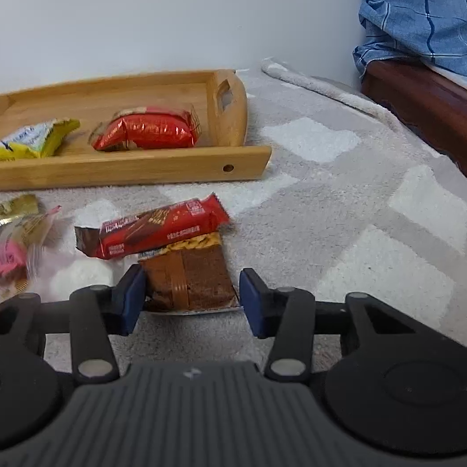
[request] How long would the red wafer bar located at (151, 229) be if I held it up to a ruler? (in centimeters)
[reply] 9.1
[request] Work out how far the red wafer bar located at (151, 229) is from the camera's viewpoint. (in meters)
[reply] 0.186
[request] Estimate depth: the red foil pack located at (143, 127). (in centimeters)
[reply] 25.1
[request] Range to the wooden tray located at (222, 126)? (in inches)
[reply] 11.2
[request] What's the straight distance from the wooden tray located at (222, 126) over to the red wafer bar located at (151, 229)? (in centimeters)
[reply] 13.5
